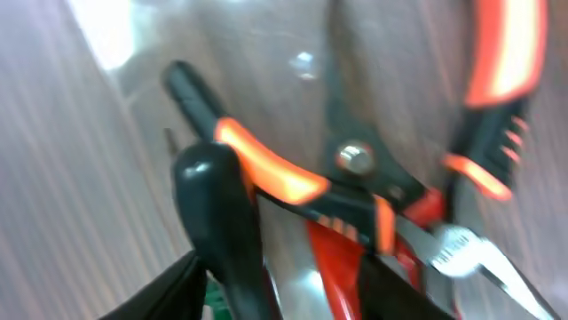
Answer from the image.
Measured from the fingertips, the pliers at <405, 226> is 41 mm away.
